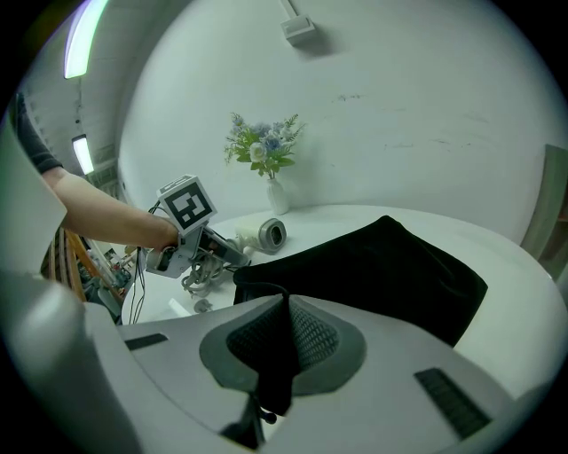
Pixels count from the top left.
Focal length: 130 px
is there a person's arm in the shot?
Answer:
Yes, on the left.
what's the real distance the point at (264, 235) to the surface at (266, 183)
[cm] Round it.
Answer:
24
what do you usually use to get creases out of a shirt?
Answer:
An iron
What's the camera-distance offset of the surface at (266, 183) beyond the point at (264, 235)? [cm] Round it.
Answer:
17
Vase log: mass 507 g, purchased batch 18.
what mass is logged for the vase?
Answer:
507 g
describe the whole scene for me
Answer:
A wide fisheye view looks over a gripper holding the edge of a black cloth above a white round-edged table. On the left, a person's arm works a second gripper device with a black-and-white marker cube on it, near a white and grey cylindrical object and a coiled cord. Flowers in a white vase stand at the back by a plain pale wall.
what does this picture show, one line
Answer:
A gripper's view of black fabric being handled on a white table, with a person's arm and a second gripper device at left and a vase of flowers behind.
